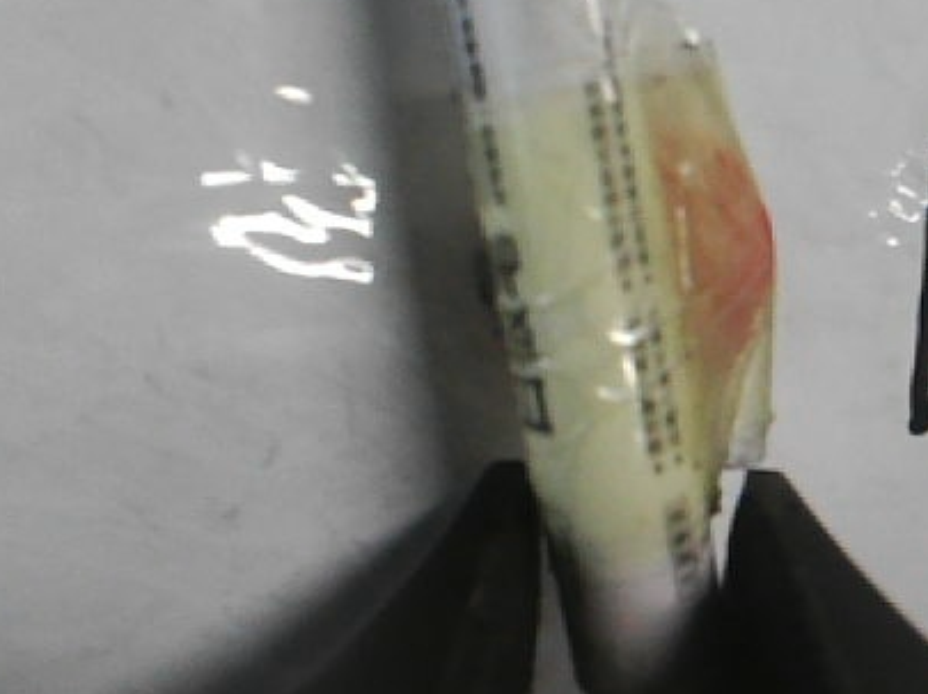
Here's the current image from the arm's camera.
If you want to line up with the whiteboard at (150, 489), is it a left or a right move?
Left.
